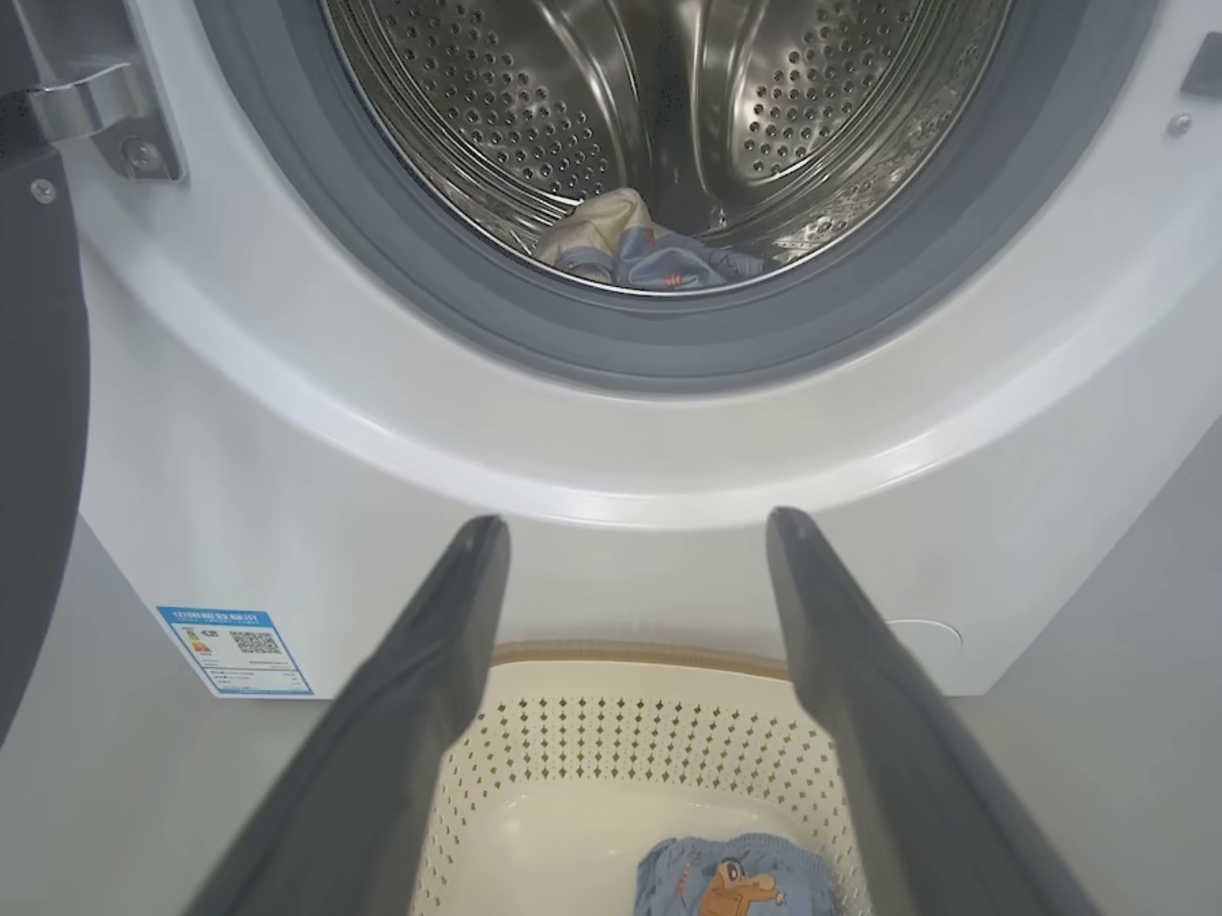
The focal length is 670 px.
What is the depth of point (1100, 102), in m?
0.242
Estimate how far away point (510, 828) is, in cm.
43.0
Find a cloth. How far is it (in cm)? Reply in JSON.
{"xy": [745, 877], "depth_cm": 34.5}
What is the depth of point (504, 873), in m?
0.410
